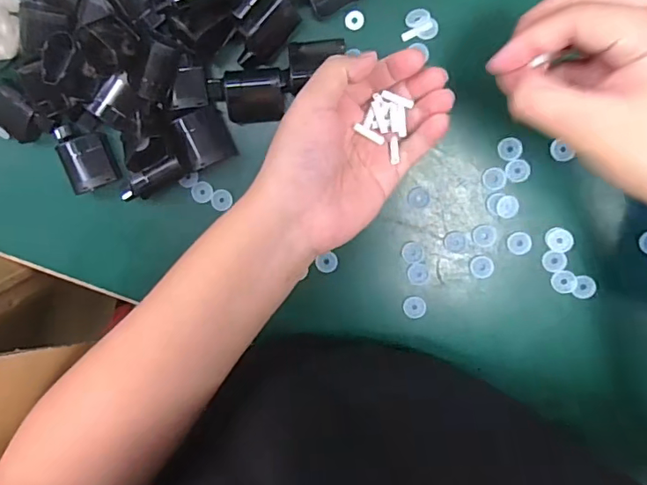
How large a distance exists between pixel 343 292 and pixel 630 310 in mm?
212

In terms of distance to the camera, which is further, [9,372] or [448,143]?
[448,143]

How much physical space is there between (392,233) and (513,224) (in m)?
0.090

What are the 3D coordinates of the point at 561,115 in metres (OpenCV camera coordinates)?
(0.117, -0.064, 0.268)

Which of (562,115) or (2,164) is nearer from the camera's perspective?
(562,115)

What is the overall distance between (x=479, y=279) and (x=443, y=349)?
60 mm

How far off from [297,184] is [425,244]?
5.85 inches

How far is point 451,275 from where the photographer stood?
0.415m

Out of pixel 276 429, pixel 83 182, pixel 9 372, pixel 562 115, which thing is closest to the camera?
pixel 562 115

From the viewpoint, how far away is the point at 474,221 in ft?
1.339

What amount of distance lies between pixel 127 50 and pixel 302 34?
0.447ft

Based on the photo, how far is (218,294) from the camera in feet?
1.006

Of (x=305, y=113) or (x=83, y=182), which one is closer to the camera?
(x=305, y=113)

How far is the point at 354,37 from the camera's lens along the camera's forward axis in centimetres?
38.2

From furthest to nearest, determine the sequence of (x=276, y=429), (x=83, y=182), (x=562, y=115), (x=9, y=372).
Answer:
1. (x=83, y=182)
2. (x=9, y=372)
3. (x=276, y=429)
4. (x=562, y=115)

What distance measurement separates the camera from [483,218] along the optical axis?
1.337ft

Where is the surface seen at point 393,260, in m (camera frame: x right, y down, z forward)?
(0.053, 0.013, 0.413)

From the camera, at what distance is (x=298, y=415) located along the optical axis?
1.009 ft

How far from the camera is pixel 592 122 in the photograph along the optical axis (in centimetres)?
26.2

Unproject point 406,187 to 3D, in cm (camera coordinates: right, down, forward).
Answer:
(6.2, -4.3, 40.4)

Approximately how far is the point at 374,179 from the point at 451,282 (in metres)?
0.119

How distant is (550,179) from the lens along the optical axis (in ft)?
1.319

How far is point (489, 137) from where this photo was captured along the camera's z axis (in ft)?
1.301
